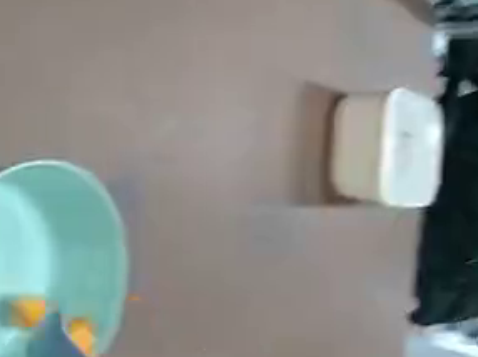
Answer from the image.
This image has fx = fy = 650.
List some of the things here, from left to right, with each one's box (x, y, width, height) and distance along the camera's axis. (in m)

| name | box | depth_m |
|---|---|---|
| orange piece | [8, 297, 42, 32] | 0.335 |
| white plastic container | [331, 88, 114, 121] | 0.623 |

